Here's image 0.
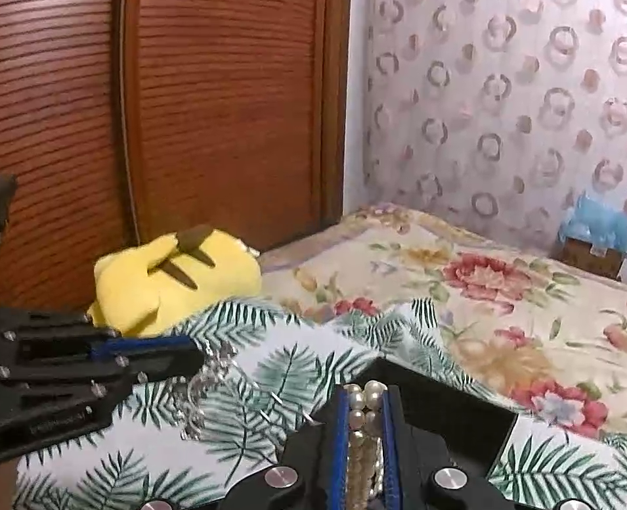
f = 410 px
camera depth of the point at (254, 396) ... 364 mm
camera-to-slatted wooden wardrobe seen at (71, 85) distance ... 723 mm
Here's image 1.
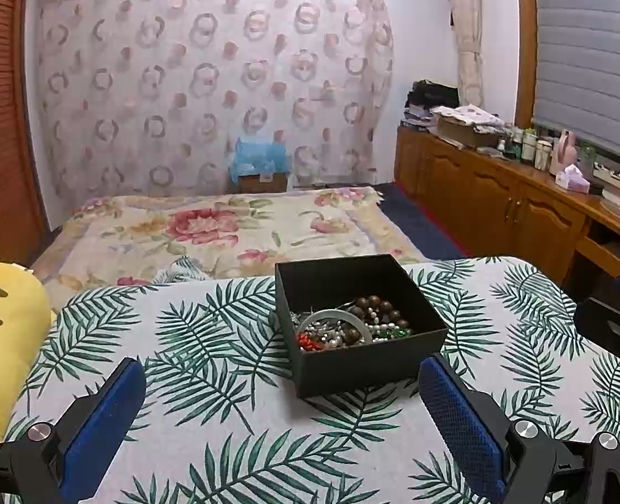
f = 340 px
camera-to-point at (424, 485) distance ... 190 mm
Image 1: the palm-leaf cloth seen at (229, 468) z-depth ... 198 mm
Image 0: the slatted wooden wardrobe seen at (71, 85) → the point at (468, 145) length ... 1831 mm
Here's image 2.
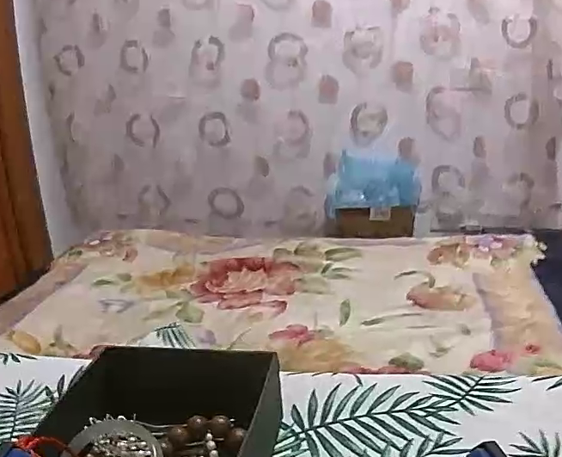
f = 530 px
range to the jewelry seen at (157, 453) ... 277 mm
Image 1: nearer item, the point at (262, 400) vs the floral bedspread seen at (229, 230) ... the point at (262, 400)
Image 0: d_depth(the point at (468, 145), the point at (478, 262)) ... 742 mm
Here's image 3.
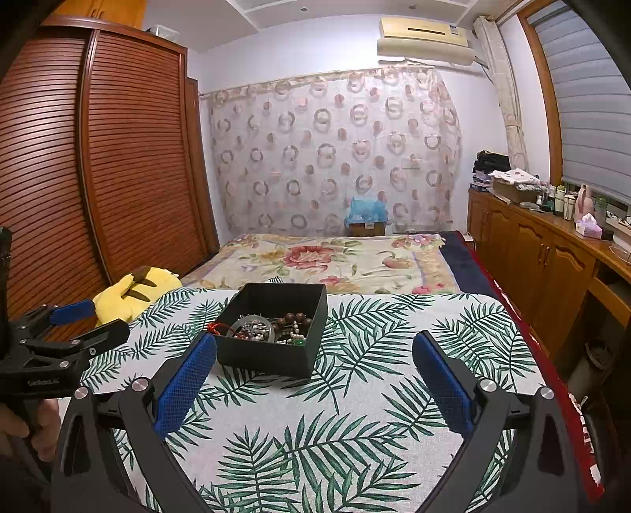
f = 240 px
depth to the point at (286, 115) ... 1846 mm
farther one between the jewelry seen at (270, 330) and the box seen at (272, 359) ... the jewelry
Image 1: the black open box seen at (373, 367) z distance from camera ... 256 mm
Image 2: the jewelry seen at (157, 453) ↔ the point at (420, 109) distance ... 1982 mm
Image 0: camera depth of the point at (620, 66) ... 1336 mm
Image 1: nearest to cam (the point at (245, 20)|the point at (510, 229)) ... the point at (510, 229)
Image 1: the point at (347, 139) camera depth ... 2165 mm
